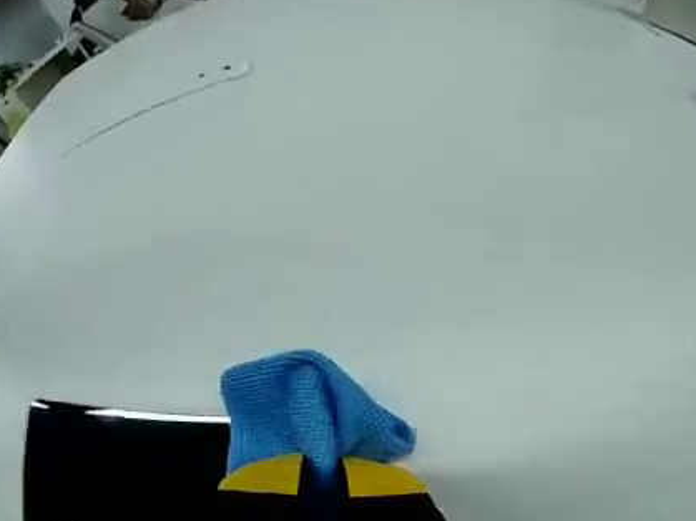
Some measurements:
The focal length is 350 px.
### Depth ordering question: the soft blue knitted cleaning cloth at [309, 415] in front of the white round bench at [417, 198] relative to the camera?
yes

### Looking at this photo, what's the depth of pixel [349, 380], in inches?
4.6 in

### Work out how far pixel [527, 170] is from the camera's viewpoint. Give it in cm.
19.6 cm

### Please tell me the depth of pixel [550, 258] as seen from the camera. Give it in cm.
16.4 cm

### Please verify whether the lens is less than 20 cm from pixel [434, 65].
no

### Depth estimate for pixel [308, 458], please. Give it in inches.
3.9 in

